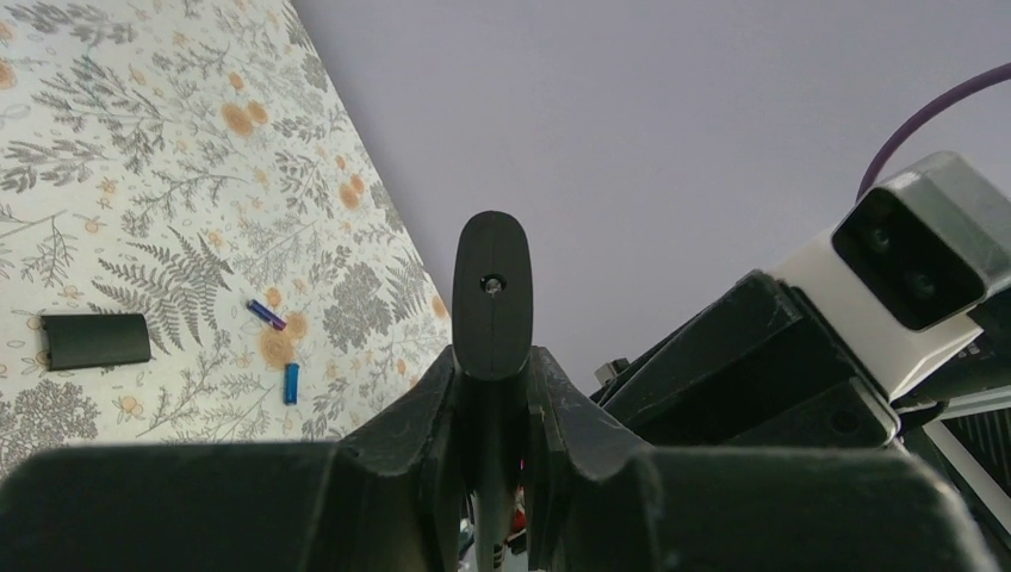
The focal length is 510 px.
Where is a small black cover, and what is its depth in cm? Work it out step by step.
Location: (95, 340)
Opposite edges: (94, 314), (99, 365)
Apparent size = √((99 - 94)² + (365 - 314)²) = 51 px
Real size ≈ 3.8 cm
Distance = focal length × real size / apparent size = 510 × 3.8 / 51 = 38.0 cm
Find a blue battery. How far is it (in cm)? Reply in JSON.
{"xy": [292, 366], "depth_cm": 52.5}
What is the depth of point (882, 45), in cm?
63.4
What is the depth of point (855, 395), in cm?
16.1
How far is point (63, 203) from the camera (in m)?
0.379
